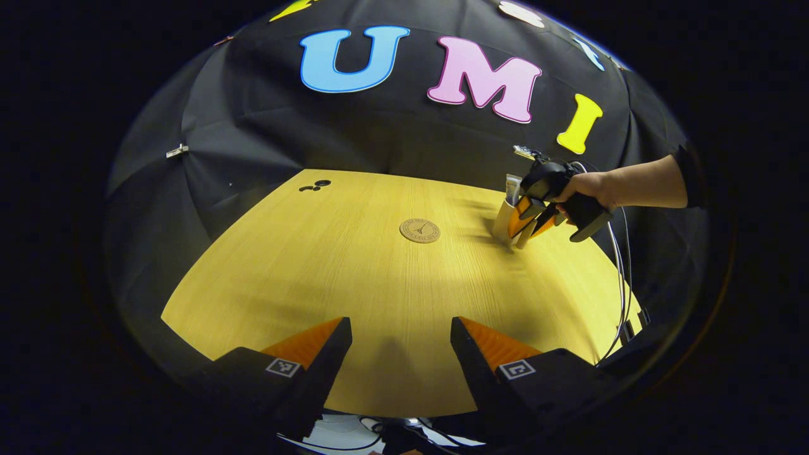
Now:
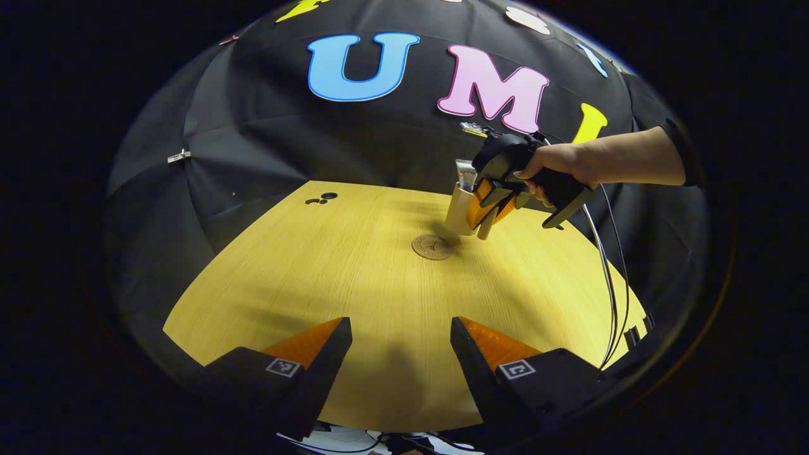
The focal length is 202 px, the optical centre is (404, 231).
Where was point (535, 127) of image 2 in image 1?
[527, 116]
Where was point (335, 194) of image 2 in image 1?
[328, 182]
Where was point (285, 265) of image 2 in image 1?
[278, 249]
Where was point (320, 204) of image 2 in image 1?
[313, 191]
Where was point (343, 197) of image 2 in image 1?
[336, 184]
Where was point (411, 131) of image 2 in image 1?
[402, 119]
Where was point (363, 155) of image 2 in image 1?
[354, 143]
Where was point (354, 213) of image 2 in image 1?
[345, 200]
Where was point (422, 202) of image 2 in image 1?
[413, 188]
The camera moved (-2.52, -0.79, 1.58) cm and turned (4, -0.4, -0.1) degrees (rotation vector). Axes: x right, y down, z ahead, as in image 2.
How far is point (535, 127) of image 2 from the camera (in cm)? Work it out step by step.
Match in image 1: (527, 116)
Lens distortion: too large to triangulate
Estimated depth ~ 48.6 cm
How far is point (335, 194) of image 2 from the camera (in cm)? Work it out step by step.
Match in image 1: (328, 182)
Lens distortion: too large to triangulate
Estimated depth ~ 59.8 cm
